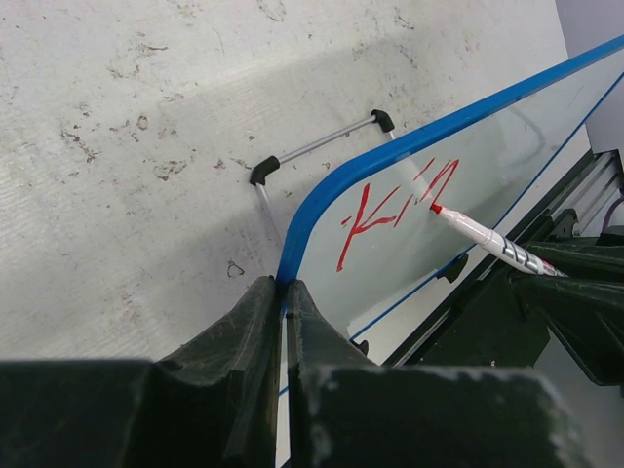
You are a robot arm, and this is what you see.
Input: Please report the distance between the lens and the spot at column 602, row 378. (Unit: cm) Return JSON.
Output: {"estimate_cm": 23.1}
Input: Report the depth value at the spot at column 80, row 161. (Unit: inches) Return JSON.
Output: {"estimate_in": 9.2}
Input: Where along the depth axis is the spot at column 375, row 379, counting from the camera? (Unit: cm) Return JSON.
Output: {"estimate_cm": 3.2}
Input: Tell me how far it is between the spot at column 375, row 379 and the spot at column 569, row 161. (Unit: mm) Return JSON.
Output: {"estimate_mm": 714}
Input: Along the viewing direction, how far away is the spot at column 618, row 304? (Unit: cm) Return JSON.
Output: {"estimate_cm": 20.0}
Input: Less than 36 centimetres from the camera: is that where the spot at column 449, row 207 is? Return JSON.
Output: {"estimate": true}
